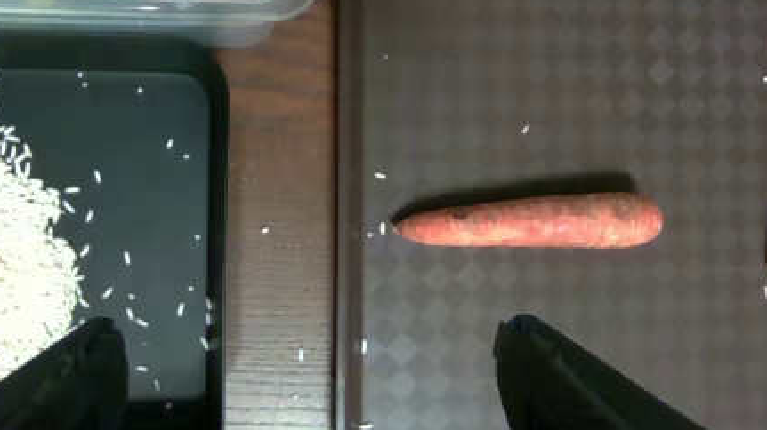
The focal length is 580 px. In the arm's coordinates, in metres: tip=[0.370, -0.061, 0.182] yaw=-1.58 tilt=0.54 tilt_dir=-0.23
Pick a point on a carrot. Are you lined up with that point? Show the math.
Carrot: at (600, 221)
Spot straight below the gripper: (254, 236)
Offset right in the image ≈ 0.162 m
Offset up in the image ≈ 0.010 m
Image right, in the arm's axes = (cos(yaw), sin(yaw)) = (cos(-1.58), sin(-1.58)) = (-0.009, -1.000)
Image up, in the arm's axes = (-sin(yaw), cos(yaw)) = (1.000, -0.009)
Move = offset right × image right + offset up × image up = 0.162 × (-0.009, -1.000) + 0.010 × (1.000, -0.009) = (0.009, -0.162) m
New position = tip + move = (0.370, -0.061) + (0.009, -0.162) = (0.379, -0.223) m
Length of the move = √(0.009² + (-0.162)²) = 0.162 m
Lined up (within 0.02 m)? 0.162 ≥ 0.02, so no
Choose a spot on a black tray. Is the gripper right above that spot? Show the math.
Black tray: at (102, 125)
Spot straight below the gripper: (254, 236)
Offset right in the image ≈ -0.072 m
Offset up in the image ≈ 0.052 m
Image right, in the arm's axes = (cos(yaw), sin(yaw)) = (cos(-1.58), sin(-1.58)) = (-0.009, -1.000)
Image up, in the arm's axes = (-sin(yaw), cos(yaw)) = (1.000, -0.009)
Move = offset right × image right + offset up × image up = -0.072 × (-0.009, -1.000) + 0.052 × (1.000, -0.009) = (0.053, 0.072) m
New position = tip + move = (0.370, -0.061) + (0.053, 0.072) = (0.423, 0.011) m
Length of the move = √(0.053² + 0.072²) = 0.089 m
Lined up (within 0.02 m)? 0.089 ≥ 0.02, so no
